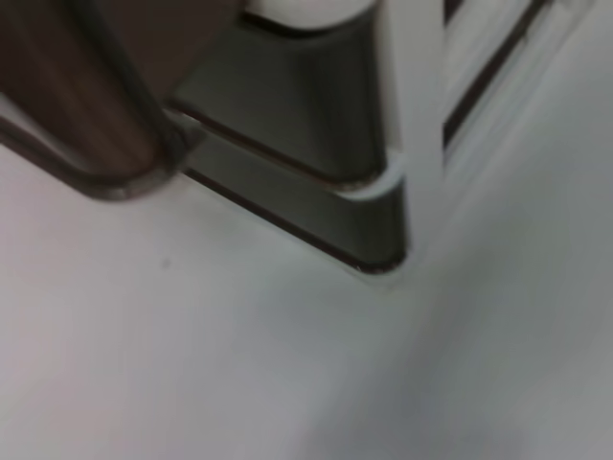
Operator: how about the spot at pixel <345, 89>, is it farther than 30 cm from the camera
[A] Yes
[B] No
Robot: B
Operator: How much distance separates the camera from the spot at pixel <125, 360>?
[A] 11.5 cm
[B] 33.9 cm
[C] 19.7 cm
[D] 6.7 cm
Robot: B
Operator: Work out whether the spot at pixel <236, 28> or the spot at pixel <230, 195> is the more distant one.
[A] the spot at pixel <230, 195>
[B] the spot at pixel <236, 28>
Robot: A
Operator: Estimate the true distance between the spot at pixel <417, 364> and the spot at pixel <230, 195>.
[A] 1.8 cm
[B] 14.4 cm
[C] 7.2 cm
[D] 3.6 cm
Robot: B
